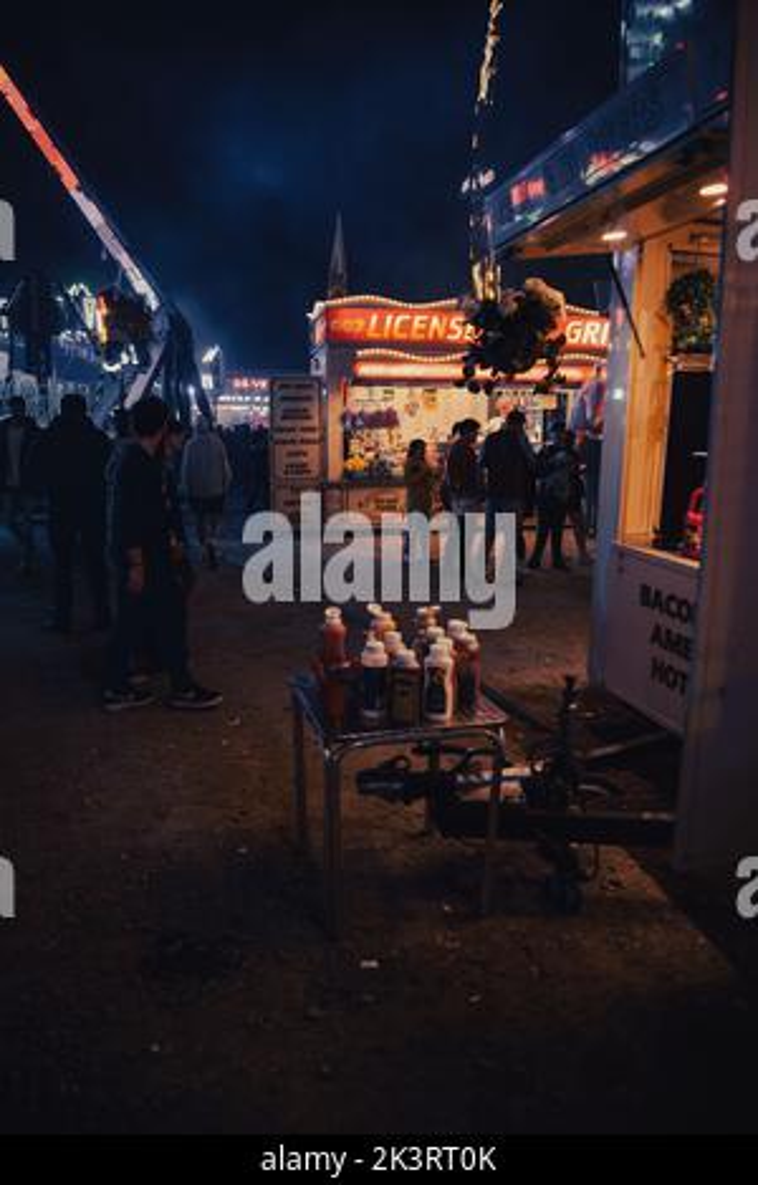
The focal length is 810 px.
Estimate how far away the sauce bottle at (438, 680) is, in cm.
348.3
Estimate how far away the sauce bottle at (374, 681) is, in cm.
347.3
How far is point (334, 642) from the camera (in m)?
3.70
